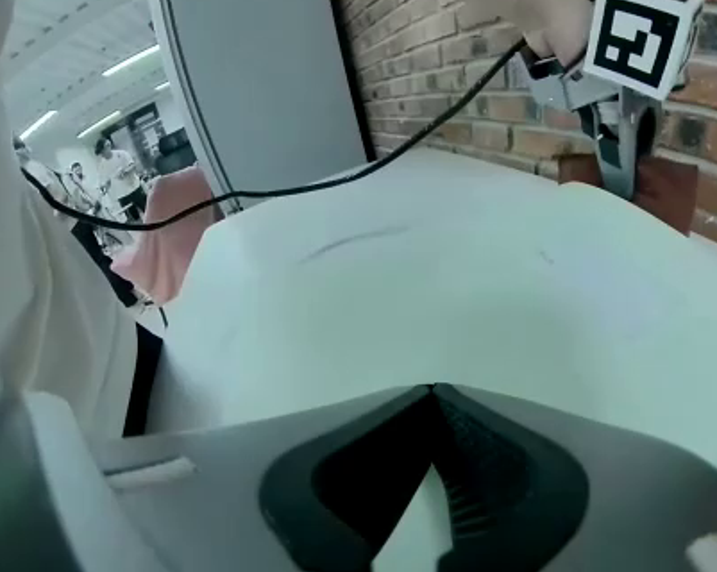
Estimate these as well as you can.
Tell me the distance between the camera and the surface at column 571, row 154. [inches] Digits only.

8.0

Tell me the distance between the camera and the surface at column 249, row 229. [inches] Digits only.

20.7

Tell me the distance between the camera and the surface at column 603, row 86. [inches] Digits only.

4.2

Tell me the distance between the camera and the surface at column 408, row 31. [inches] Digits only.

18.9

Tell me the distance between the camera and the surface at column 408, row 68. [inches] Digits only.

22.0

